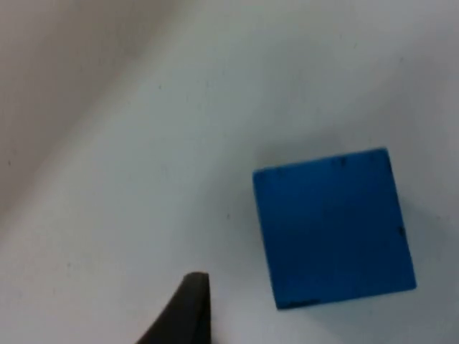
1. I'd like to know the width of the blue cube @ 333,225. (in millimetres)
50 millimeters
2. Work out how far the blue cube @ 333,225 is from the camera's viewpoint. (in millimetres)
158 millimeters
